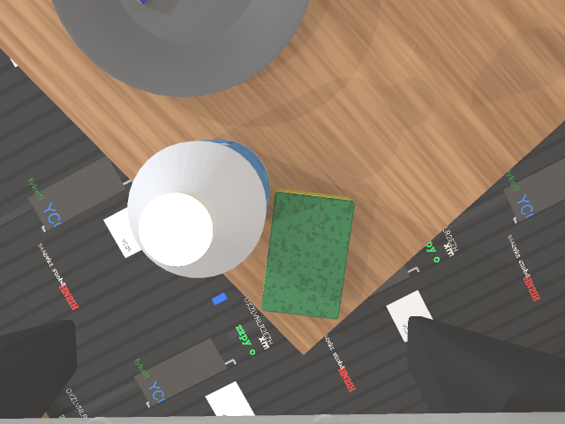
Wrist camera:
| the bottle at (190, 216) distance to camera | 216 millimeters. |
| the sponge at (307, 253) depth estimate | 374 millimeters. |
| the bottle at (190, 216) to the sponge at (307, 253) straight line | 170 millimeters. |
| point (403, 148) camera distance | 394 millimeters. |
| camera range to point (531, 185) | 399 millimeters. |
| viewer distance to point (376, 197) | 398 millimeters. |
